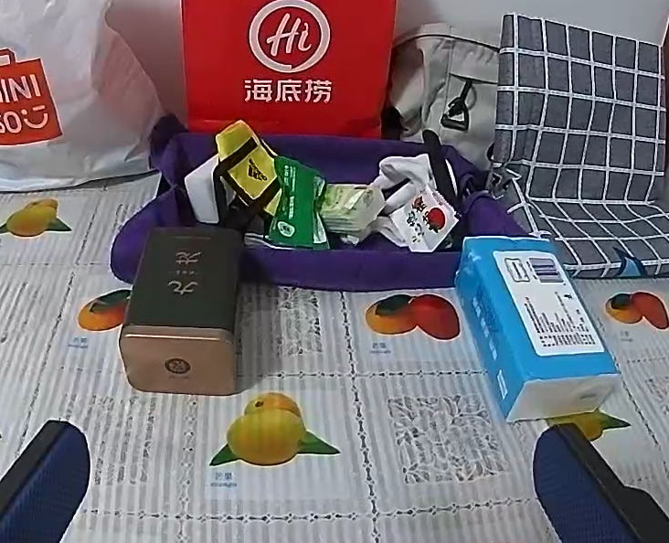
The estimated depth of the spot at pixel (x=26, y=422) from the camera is 358 mm.
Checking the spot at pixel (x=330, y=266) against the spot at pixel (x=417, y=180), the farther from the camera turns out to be the spot at pixel (x=417, y=180).
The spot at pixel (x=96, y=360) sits 412 mm from the camera.
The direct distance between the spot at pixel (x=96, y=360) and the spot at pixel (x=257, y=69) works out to 349 mm.
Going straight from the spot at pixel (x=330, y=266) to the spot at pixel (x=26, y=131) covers 333 mm.
